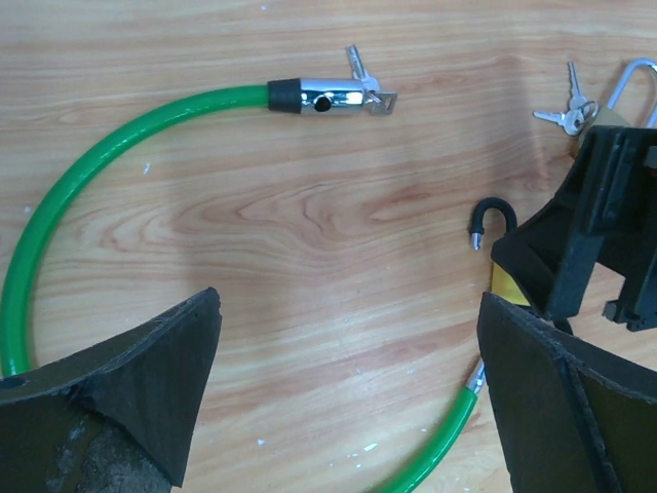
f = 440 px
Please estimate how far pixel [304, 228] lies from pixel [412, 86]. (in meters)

0.125m.

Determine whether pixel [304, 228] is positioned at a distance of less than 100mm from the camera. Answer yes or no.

No.

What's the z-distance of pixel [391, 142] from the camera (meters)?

0.299m.

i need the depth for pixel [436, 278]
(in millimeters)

300mm.

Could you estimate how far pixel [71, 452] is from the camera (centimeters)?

7.2cm.

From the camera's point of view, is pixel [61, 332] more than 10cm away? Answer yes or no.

Yes.

